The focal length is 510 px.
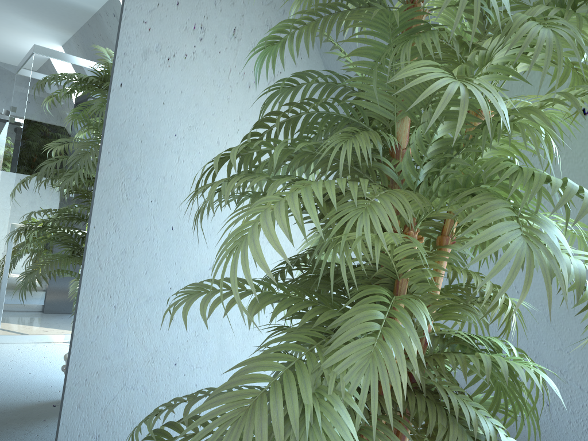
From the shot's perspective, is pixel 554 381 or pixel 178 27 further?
pixel 554 381

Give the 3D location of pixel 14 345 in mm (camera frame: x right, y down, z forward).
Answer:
(-895, 399, 1629)

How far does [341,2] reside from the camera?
1200mm

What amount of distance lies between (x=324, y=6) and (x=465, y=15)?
1.03 ft

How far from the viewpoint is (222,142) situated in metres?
1.96

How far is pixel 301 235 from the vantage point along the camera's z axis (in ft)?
7.28

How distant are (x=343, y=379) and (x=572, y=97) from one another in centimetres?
55

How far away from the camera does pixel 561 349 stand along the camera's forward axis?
199cm

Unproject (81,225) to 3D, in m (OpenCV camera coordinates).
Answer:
(-0.71, 0.02, 1.71)

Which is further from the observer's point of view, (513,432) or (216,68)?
(513,432)

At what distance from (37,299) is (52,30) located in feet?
2.83

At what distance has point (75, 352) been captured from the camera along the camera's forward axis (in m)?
1.72

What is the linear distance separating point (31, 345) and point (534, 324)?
6.08ft

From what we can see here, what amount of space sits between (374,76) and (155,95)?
3.48 ft

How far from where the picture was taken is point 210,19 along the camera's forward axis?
1.89m

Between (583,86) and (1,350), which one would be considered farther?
(1,350)

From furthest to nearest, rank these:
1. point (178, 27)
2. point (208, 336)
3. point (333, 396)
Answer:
point (208, 336) → point (178, 27) → point (333, 396)

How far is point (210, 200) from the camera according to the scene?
107 cm

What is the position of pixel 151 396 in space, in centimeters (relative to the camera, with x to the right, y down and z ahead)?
(-53, 65, 189)

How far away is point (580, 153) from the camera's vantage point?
153cm

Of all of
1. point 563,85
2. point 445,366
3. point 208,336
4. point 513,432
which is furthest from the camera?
point 513,432

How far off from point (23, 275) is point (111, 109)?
0.61m

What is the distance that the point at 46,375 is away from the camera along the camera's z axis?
1.69 meters
